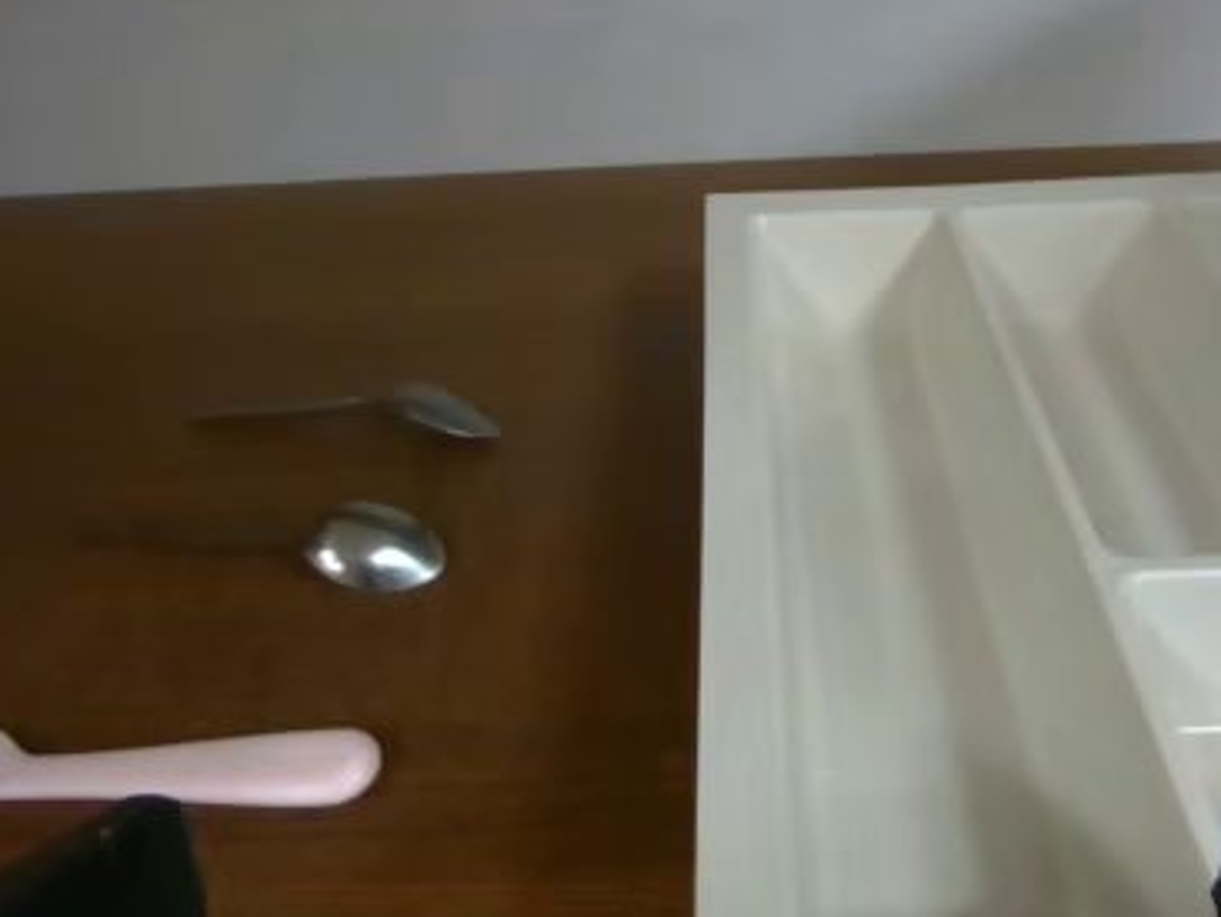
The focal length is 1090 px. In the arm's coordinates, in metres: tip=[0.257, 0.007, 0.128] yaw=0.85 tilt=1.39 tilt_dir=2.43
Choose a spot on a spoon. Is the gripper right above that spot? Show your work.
Spoon: pixel (422, 401)
Where the gripper would land: below the picture
Gap right in the picture ≈ -0.114 m
Gap up in the picture ≈ 0.274 m
Picture right, in the arm's axes = (cos(yaw), sin(yaw)) = (cos(0.85), sin(0.85)) = (0.660, 0.751)
Picture up, in the arm's axes = (-sin(yaw), cos(yaw)) = (-0.751, 0.660)
Move = gap right × picture right + gap up × picture up = -0.114 × (0.660, 0.751) + 0.274 × (-0.751, 0.660) = (-0.281, 0.095) m
New position = tip + move = (0.257, 0.007) + (-0.281, 0.095) = (-0.024, 0.102) m
Length of the move = √((-0.281)² + 0.095²) = 0.297 m
Lined up (within 0.02 m)? 0.297 ≥ 0.02, so no
